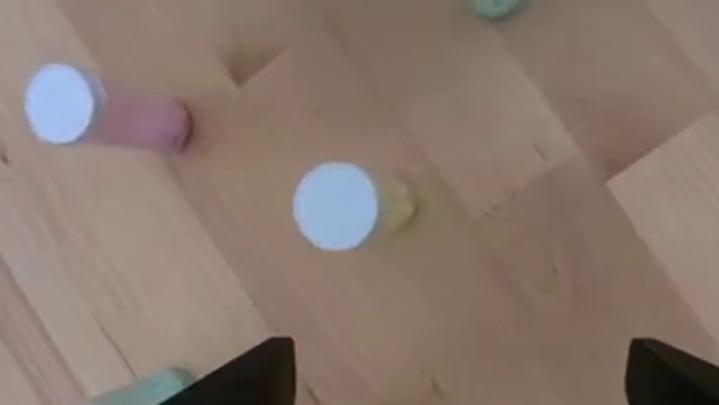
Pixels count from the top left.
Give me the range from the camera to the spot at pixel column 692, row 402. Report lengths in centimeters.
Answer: Estimated at 8.1 cm.
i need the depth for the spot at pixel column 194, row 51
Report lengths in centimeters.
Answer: The depth is 27.1 cm.
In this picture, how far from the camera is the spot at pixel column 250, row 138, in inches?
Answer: The camera is 10.3 in from the spot at pixel column 250, row 138.
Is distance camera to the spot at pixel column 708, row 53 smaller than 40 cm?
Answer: Yes.
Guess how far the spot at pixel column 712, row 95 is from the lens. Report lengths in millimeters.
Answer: Its depth is about 210 mm.
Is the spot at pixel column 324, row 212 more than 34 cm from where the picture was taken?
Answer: No.
